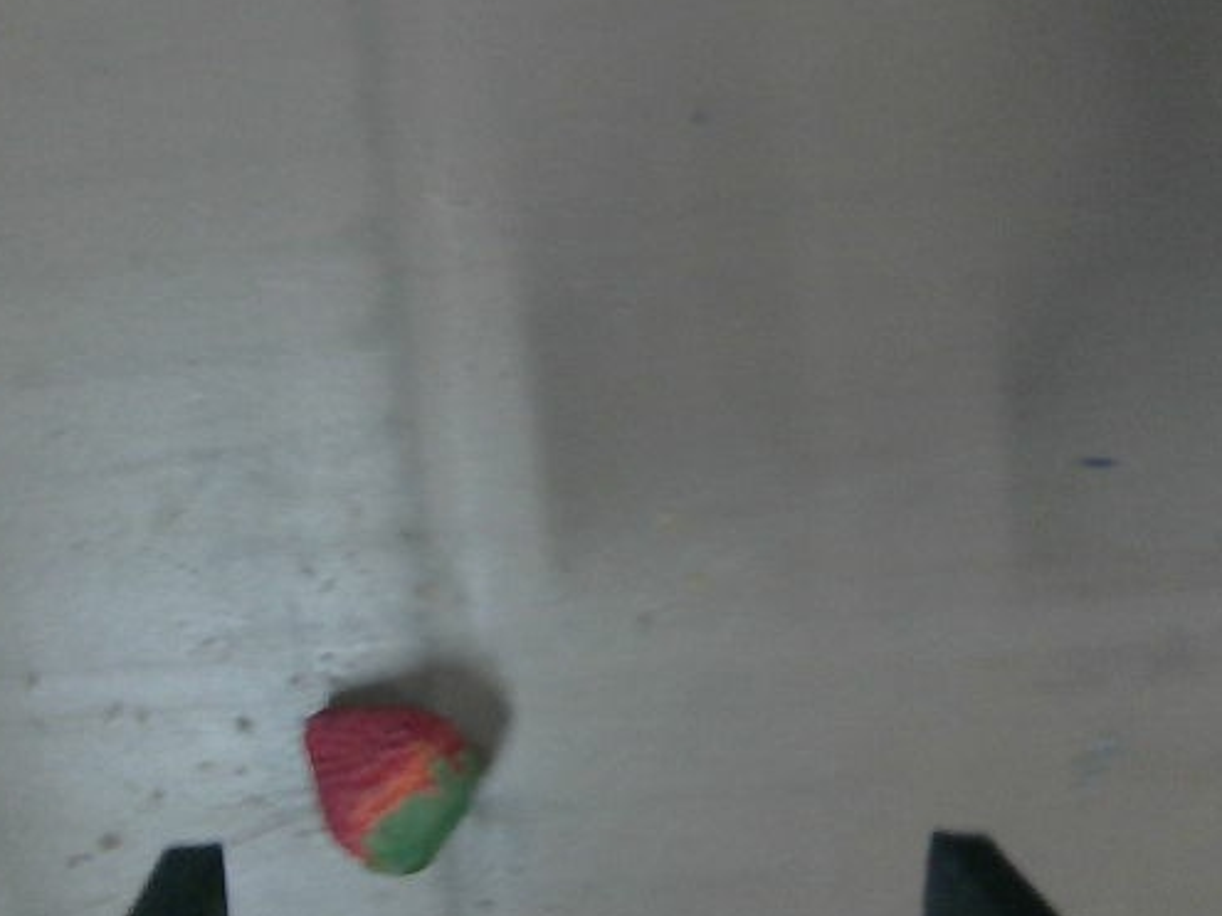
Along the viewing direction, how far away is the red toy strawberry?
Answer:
The depth is 0.227 m.
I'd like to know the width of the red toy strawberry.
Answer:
0.030 m
